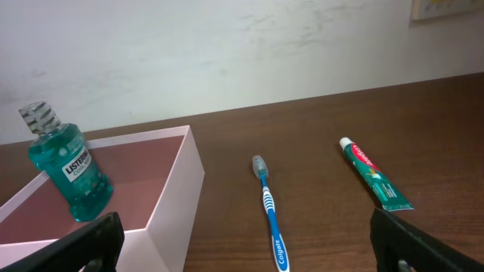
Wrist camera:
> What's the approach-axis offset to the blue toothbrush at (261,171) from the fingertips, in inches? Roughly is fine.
9 in
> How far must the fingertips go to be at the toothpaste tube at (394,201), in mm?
263 mm
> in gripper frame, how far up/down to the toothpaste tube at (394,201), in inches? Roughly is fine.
5 in down
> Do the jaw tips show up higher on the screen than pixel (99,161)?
No
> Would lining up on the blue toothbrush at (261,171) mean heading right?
Yes
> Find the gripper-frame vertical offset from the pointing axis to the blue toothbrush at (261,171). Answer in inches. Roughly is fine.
5 in down
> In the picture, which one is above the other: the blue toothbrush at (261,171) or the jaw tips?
The blue toothbrush at (261,171)
